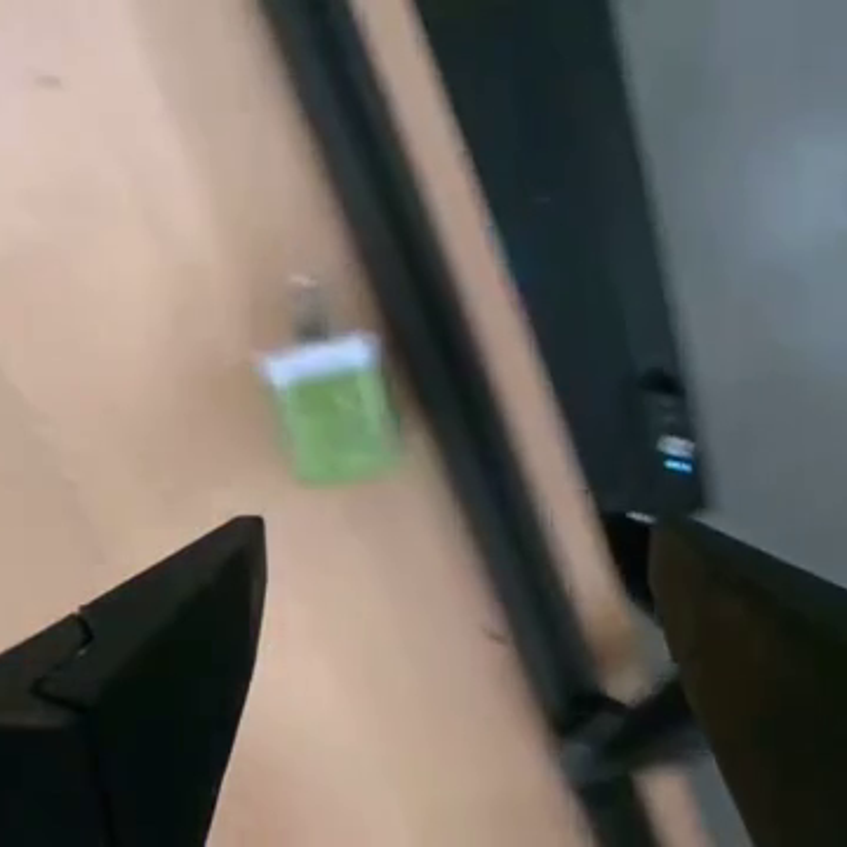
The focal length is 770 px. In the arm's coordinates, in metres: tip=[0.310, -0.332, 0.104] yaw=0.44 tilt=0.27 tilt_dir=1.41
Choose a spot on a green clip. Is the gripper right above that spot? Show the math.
Green clip: at (332, 405)
Spot straight below the gripper: (385, 445)
Offset right in the image ≈ -0.014 m
Offset up in the image ≈ 0.011 m
Image right, in the arm's axes = (cos(yaw), sin(yaw)) = (cos(0.44), sin(0.44)) = (0.905, 0.426)
Image up, in the arm's axes = (-sin(yaw), cos(yaw)) = (-0.426, 0.905)
Move = offset right × image right + offset up × image up = -0.014 × (0.905, 0.426) + 0.011 × (-0.426, 0.905) = (-0.017, 0.004) m
Target = tip + move = (0.310, -0.332) + (-0.017, 0.004) = (0.293, -0.328) m
Length of the move = √((-0.017)² + 0.004²) = 0.017 m
Lined up (within 0.02 m)? 0.017 < 0.02, so yes
